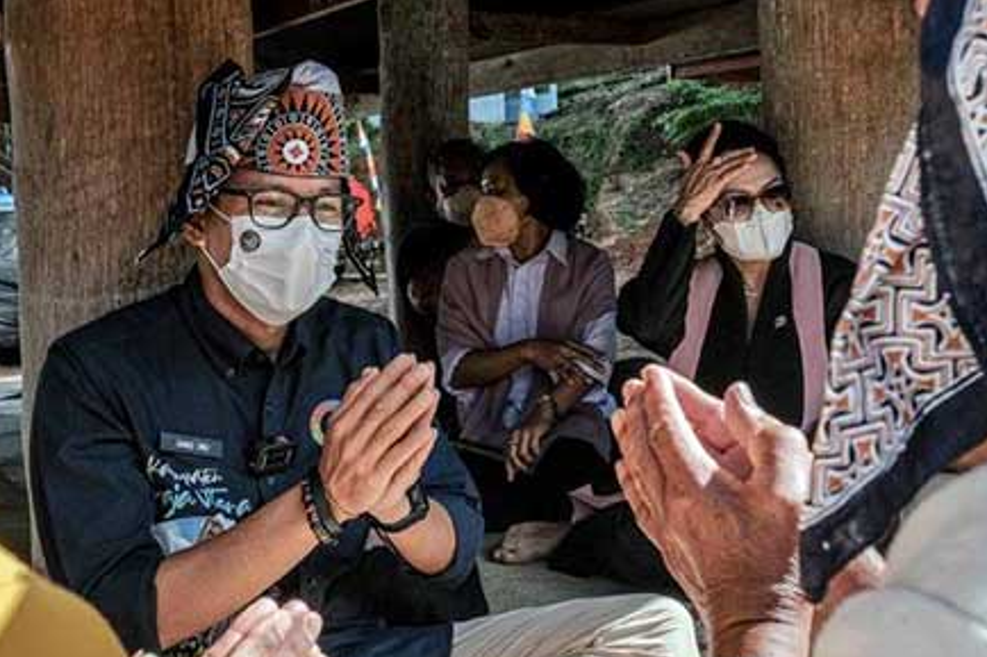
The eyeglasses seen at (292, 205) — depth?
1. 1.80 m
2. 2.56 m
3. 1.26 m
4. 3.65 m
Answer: 1. 1.80 m
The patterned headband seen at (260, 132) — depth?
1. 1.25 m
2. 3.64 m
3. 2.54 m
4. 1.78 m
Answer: 4. 1.78 m
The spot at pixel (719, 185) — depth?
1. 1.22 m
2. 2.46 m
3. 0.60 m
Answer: 2. 2.46 m
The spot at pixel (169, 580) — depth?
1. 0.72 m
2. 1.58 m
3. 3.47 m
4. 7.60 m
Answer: 2. 1.58 m
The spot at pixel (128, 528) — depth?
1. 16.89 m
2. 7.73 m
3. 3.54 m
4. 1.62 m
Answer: 4. 1.62 m
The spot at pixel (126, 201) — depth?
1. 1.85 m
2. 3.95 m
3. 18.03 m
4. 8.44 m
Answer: 1. 1.85 m
